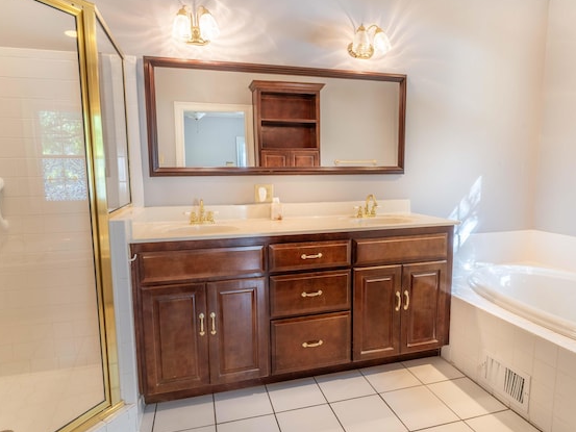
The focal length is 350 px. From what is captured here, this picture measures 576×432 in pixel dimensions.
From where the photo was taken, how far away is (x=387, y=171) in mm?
2389

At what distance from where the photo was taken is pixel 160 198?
6.77 feet

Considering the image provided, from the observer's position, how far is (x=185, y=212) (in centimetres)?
209

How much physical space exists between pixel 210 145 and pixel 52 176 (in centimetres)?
83

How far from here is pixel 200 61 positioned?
2.00 meters

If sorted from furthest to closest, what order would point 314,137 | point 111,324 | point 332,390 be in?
1. point 314,137
2. point 332,390
3. point 111,324

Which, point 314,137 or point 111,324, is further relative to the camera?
point 314,137

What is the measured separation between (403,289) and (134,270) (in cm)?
144

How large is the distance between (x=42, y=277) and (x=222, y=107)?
53.3 inches

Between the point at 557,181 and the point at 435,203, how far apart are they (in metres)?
0.91

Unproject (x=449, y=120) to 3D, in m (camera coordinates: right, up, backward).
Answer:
(1.16, 0.69, -2.49)

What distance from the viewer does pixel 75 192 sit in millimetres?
1687

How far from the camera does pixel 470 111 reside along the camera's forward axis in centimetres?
252

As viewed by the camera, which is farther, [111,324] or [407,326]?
[407,326]

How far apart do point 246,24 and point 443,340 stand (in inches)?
88.6

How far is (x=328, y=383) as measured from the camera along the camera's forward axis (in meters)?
1.94

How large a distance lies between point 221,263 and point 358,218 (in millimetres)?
1002

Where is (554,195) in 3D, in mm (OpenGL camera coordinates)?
(1970, 154, -2575)

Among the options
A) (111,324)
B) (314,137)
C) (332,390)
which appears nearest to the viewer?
(111,324)

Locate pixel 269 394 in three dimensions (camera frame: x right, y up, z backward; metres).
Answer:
(-0.10, -0.95, -1.86)

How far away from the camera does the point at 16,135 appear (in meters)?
1.77

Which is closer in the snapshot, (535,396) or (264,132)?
(535,396)

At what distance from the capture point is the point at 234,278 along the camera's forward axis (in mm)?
1747
